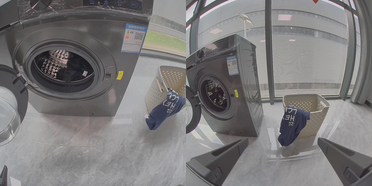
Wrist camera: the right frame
From the lens, the shirt at (292, 124) is about 47.5cm away.
The real-world width of the shirt at (292, 124) is close to 16.0cm.
